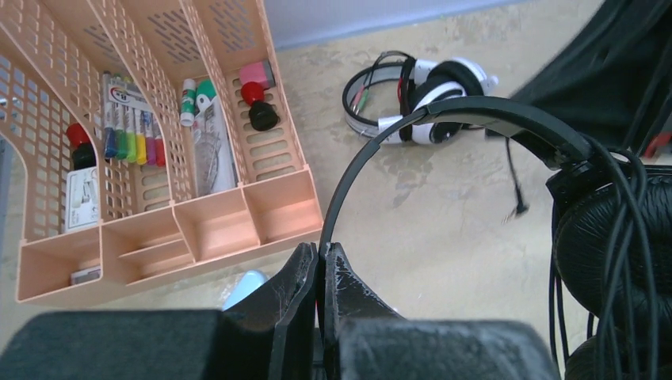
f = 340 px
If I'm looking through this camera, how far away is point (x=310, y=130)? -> 538 mm
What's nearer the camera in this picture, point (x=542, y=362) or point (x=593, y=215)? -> Point (x=542, y=362)
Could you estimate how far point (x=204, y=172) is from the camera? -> 480 mm
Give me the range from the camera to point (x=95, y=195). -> 441 mm
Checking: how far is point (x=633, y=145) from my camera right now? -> 192 mm
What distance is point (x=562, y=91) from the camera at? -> 195 mm
